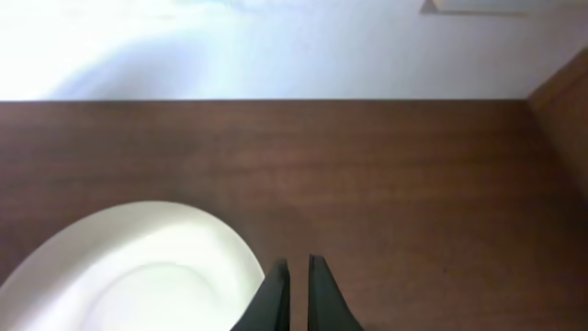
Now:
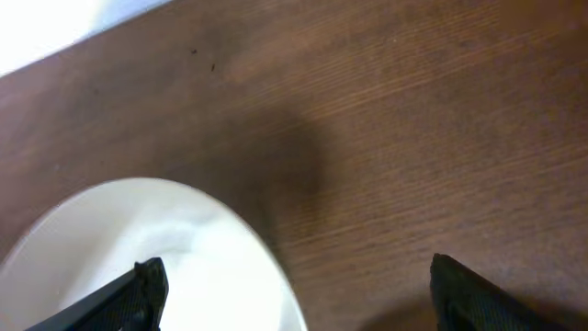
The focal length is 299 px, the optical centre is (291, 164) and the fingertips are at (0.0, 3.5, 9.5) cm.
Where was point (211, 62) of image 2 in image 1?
[228, 150]
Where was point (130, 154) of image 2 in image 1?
[148, 192]
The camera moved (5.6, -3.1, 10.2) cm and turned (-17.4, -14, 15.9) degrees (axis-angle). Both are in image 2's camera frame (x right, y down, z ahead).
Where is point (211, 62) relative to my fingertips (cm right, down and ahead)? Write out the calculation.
Same point in image 1: (228, 150)
Lens distortion: small
With the camera's turn undone = (228, 150) rotated by (17.4, 14, -15.9) degrees = (286, 66)
Shift in x = 286 − 211 = 75 px
Pixels from centre = 286 − 291 = -5 px
Depth = (focal length × move right − pixels from centre × move ahead) ÷ shift = (299 × 5.6 − (-5) × 10.2) ÷ 75 = (1674.4 − (-51)) ÷ 75 = 1725.4 ÷ 75 = 23.0 cm
Right of the camera = (x − centre x) × depth ÷ focal length = (211 − 291) × 23.0 ÷ 299 = -6.2 cm
Down from the camera = (y − centre y) × depth ÷ focal length = (62 − 164) × 23.0 ÷ 299 = -7.8 cm
From the fingertips = (right, down, depth) − fingertips = (-6.2, -7.8, 23.0) − (0.0, 3.5, 9.5) = (-6.2, -11.3, 13.5) cm
Is that point where the fingertips would close? no
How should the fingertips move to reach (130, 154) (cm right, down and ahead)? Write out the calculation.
Same point in image 1: (148, 192)
Lens distortion: small
With the camera's turn undone = (148, 192) rotated by (17.4, 14, -15.9) degrees = (229, 128)
Shift in x = 229 − 130 = 99 px
Pixels from centre = 229 − 291 = -62 px
Depth = (focal length × move right − pixels from centre × move ahead) ÷ shift = (299 × 5.6 − (-62) × 10.2) ÷ 99 = (1674.4 − (-632.4)) ÷ 99 = 2306.8 ÷ 99 = 23.3 cm
Right of the camera = (x − centre x) × depth ÷ focal length = (130 − 291) × 23.3 ÷ 299 = -12.5 cm
Down from the camera = (y − centre y) × depth ÷ focal length = (154 − 164) × 23.3 ÷ 299 = -0.8 cm
From the fingertips = (right, down, depth) − fingertips = (-12.5, -0.8, 23.3) − (0.0, 3.5, 9.5) = (-12.5, -4.3, 13.8) cm
Is that point where the fingertips would close? no
